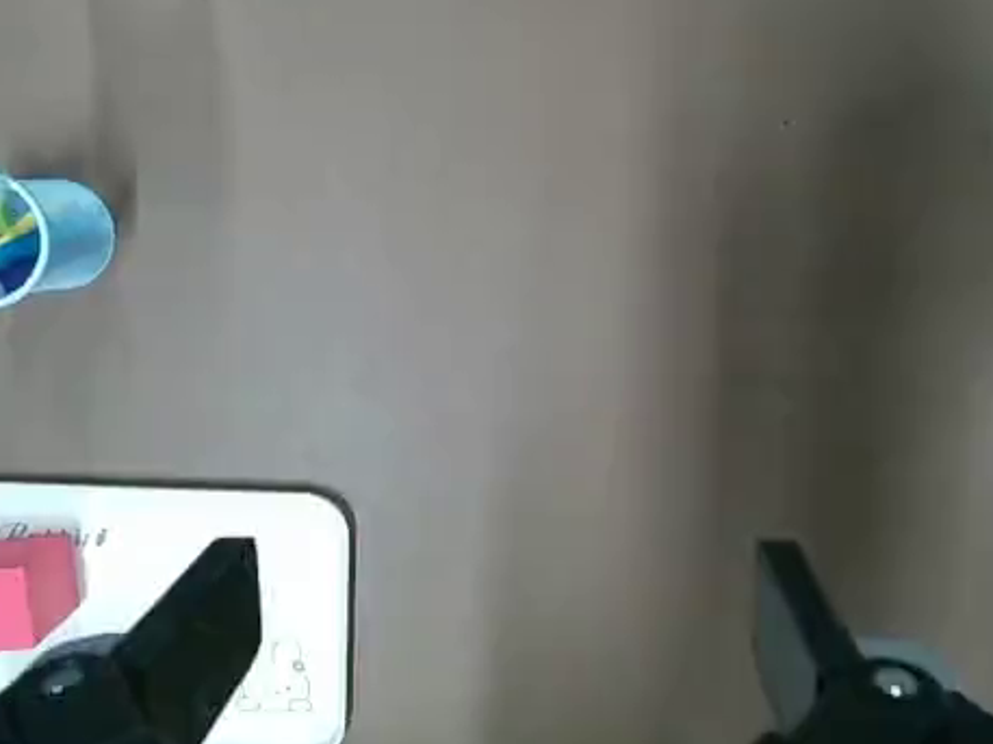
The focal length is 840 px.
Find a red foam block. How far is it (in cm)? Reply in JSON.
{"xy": [16, 588], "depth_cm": 58.4}
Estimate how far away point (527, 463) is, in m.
0.655
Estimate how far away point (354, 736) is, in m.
0.671
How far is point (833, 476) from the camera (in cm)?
66.5
